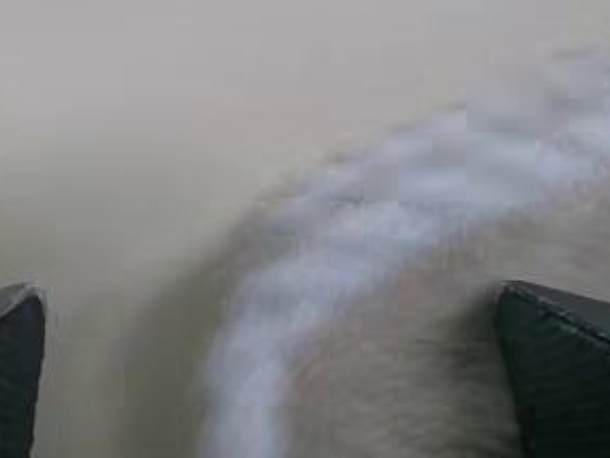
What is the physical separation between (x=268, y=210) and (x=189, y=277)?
0.049ft

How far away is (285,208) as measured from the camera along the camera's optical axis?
0.398ft

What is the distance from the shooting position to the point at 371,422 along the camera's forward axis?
0.102 m

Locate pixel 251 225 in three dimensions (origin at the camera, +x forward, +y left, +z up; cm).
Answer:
(12.0, 0.8, 0.0)

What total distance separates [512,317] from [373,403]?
0.019m

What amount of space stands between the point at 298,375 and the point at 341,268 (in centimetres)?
1.6

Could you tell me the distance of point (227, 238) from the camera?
0.393 ft

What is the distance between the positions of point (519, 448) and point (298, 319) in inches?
1.19

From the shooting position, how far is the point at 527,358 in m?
0.094

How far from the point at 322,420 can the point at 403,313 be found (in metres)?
0.018

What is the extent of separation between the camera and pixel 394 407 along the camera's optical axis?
0.103m

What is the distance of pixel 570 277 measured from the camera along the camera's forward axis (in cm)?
11.2

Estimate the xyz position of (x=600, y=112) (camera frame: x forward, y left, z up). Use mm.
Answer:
(125, -41, 16)

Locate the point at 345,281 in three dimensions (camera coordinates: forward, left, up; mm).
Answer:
(113, -5, -7)

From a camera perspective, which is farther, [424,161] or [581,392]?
[424,161]

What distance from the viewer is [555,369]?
8.8 centimetres

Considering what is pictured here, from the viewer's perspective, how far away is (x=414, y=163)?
12.3 centimetres

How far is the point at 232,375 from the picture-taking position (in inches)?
4.18

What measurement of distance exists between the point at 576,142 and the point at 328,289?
0.135 ft

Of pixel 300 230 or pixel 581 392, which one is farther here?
pixel 300 230
